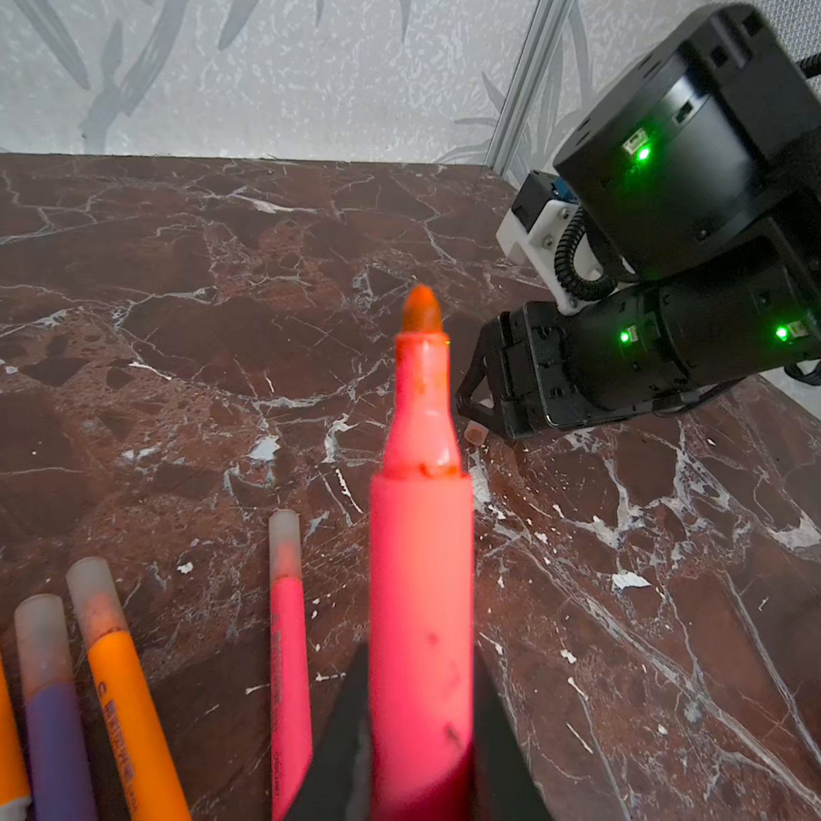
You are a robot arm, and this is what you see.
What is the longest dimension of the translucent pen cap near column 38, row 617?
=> Approx. 3.4 cm.
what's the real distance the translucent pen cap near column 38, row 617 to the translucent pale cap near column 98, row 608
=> Approx. 2.0 cm.
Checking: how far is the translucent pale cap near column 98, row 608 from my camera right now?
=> Approx. 19.1 cm.
